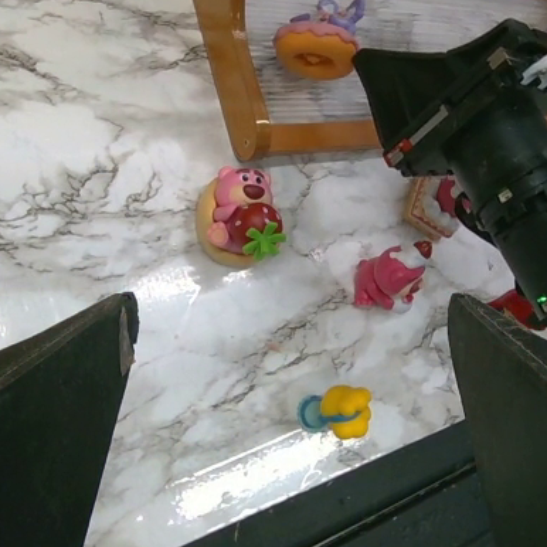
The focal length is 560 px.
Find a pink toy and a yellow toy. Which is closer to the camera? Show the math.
Pink toy: at (387, 279), depth ~ 37.2 cm
Yellow toy: at (343, 408), depth ~ 32.1 cm
Compare the depths: 32.1 < 37.2
Closer to the camera: yellow toy
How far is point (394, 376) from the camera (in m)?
0.404
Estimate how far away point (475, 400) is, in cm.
12.5
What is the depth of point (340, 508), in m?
0.358
